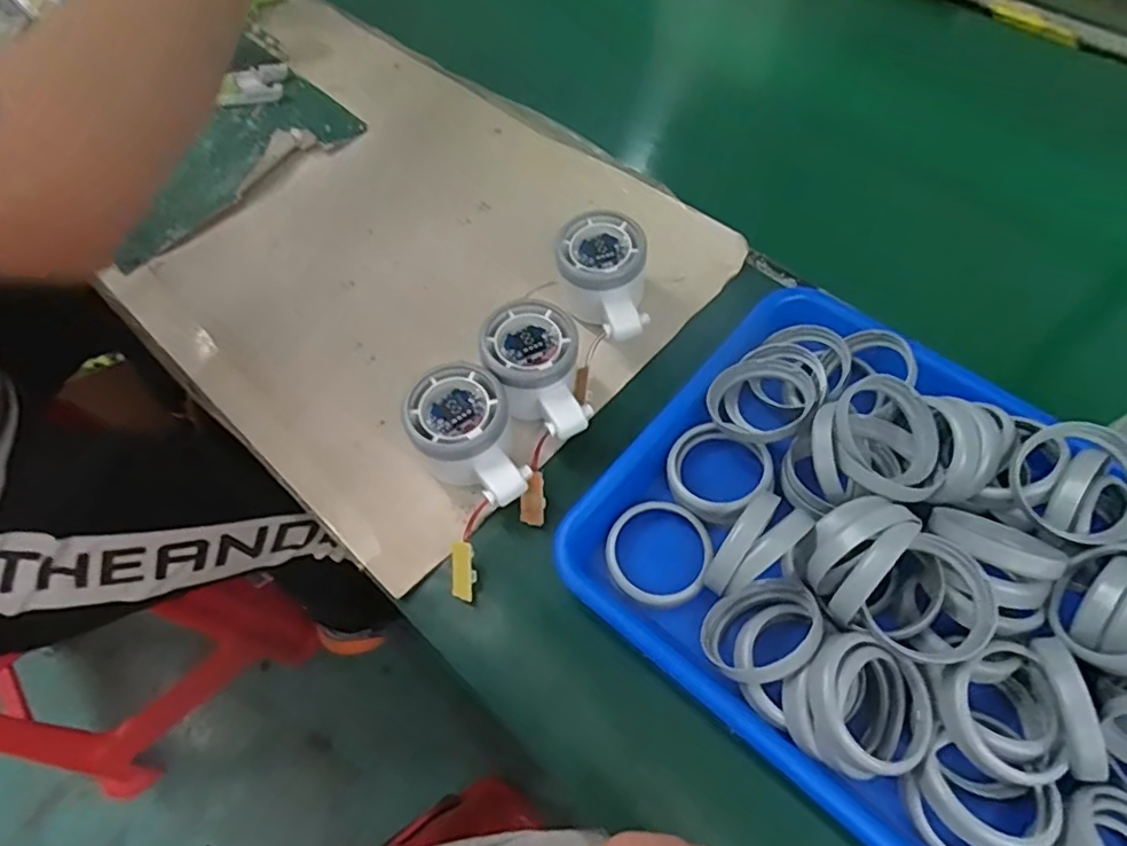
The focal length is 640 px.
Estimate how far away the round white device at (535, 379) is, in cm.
38.2
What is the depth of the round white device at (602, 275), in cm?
42.1
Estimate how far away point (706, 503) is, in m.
0.35
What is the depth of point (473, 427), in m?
0.34
